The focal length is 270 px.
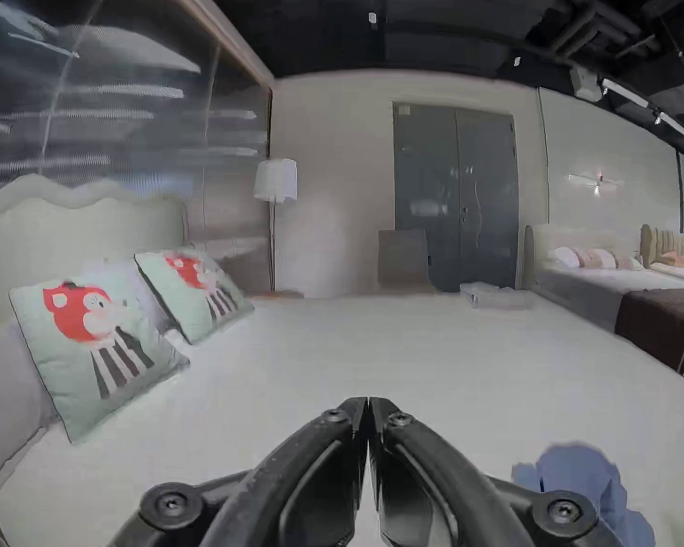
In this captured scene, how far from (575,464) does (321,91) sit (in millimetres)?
3451

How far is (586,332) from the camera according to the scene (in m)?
0.66

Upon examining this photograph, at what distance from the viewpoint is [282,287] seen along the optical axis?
2.95 meters

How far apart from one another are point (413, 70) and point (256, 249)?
8.736ft

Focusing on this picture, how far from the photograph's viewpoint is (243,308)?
1.11 meters

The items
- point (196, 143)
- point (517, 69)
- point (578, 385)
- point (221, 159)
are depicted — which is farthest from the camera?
point (517, 69)

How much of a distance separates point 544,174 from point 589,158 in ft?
2.95

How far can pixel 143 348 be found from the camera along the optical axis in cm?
54.6

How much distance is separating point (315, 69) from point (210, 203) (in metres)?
2.15

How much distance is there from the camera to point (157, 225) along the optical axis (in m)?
1.19

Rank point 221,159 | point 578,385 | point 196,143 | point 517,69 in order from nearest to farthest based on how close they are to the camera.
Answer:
point 578,385 → point 196,143 → point 221,159 → point 517,69

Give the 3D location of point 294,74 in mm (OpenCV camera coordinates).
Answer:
(-643, -2385, 2644)

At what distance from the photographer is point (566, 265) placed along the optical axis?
2066 millimetres

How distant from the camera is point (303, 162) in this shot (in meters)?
2.77

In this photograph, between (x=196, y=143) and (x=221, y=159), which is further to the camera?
(x=221, y=159)

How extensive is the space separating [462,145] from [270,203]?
2220mm

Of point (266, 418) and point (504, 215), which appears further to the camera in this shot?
point (504, 215)

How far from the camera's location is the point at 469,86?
242.2cm

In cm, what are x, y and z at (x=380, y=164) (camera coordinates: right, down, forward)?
(39.1, -116.3, 269.6)

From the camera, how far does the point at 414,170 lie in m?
2.67

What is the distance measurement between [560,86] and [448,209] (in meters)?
2.62

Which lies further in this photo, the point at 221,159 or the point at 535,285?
the point at 535,285

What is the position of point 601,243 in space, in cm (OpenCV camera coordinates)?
(315.4, -43.1, 222.7)
